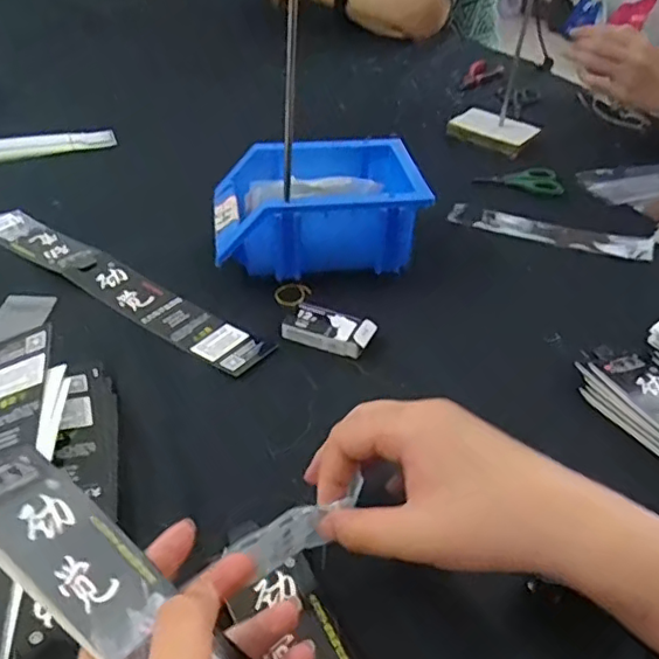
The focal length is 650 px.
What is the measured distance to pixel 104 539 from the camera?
27.5 cm

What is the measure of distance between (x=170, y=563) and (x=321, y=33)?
1.121m

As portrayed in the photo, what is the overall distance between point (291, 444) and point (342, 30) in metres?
1.035

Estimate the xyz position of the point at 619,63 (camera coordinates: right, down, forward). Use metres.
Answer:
(0.332, -0.304, 0.745)

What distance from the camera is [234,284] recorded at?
1.833 ft

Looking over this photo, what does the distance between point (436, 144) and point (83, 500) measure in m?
0.660

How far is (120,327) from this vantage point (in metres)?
0.510

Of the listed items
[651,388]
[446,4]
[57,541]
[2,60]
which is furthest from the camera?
[446,4]

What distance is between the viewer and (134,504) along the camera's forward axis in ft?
1.278

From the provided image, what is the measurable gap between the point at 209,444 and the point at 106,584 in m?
0.171

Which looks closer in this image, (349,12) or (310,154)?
(310,154)

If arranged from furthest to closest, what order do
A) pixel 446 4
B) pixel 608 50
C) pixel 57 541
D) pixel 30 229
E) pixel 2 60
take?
pixel 446 4
pixel 2 60
pixel 608 50
pixel 30 229
pixel 57 541

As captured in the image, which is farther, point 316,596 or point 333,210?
point 333,210

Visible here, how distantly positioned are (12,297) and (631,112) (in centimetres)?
80.4

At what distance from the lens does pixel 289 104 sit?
47.8 cm

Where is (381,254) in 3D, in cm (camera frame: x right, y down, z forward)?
(4.6, -6.7, 57.5)

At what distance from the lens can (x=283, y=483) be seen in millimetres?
406

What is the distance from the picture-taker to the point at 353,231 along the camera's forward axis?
559mm

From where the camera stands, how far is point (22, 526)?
0.257 metres

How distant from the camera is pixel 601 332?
0.532 metres

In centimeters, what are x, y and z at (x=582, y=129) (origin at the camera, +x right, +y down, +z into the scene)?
(37.6, -29.8, 96.7)

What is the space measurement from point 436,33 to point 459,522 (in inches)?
42.49

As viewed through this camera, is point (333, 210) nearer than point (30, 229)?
Yes
